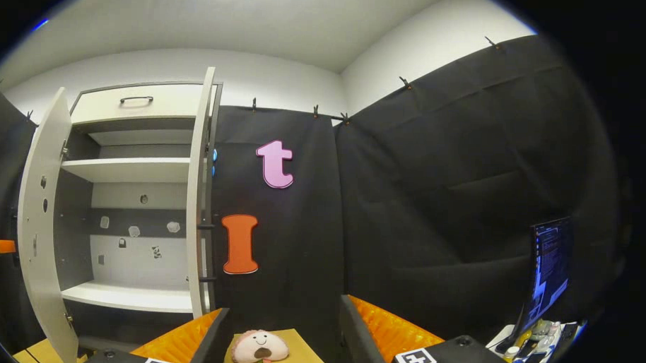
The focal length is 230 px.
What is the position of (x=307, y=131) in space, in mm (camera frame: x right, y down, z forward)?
(-84, -347, 1351)

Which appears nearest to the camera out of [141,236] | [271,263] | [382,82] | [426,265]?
[141,236]

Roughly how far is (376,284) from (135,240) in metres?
1.121

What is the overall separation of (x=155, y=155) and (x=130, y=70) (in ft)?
5.333

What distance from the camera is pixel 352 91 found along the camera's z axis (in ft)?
7.596

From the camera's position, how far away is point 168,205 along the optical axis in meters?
0.733

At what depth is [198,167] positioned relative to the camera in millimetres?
320

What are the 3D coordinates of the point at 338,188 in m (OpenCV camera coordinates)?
(0.086, 0.046, 1.270)

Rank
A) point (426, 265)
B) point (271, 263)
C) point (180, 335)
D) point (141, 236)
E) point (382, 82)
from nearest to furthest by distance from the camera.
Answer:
point (180, 335), point (141, 236), point (426, 265), point (271, 263), point (382, 82)

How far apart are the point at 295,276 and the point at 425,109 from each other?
1.145 m

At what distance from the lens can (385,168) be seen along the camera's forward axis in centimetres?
113.4

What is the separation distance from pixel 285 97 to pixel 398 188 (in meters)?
1.601

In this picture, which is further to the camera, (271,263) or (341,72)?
(341,72)

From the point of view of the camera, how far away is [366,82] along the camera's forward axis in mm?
2108

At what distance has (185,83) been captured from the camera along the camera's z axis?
609 mm

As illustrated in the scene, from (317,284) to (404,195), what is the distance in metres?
0.672

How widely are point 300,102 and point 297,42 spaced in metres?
0.816

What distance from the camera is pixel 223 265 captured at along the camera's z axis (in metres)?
0.919

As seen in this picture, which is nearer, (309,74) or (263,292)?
(263,292)

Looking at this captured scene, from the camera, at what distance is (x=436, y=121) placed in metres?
0.924

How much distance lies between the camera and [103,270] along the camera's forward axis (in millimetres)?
508

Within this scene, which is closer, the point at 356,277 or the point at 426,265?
the point at 426,265

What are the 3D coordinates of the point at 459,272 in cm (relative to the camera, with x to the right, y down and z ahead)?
(55.9, 36.7, 70.8)
